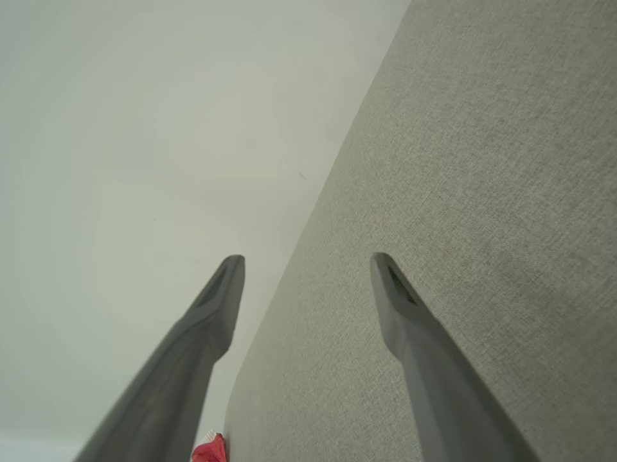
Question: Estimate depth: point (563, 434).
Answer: About 4.4 in.

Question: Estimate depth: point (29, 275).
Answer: About 27.5 in.

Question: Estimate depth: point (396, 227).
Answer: About 9.1 in.

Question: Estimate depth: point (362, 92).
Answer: About 22.1 in.

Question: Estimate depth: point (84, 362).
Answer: About 33.6 in.

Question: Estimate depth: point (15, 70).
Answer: About 19.8 in.

